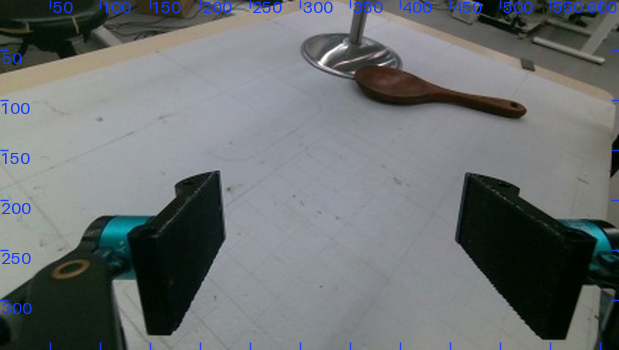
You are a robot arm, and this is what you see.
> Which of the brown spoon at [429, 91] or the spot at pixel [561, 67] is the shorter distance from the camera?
The brown spoon at [429, 91].
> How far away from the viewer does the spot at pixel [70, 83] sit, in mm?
334 mm.
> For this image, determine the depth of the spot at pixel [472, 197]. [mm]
95 mm.
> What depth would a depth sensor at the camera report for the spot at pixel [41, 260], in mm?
197 mm.
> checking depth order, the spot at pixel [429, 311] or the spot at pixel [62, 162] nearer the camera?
The spot at pixel [429, 311].
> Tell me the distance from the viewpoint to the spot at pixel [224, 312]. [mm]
188 mm.
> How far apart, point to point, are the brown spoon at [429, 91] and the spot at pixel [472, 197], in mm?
326 mm.
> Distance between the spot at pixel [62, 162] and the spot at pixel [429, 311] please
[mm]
300 mm.
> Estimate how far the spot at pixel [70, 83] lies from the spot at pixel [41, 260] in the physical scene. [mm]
220 mm.
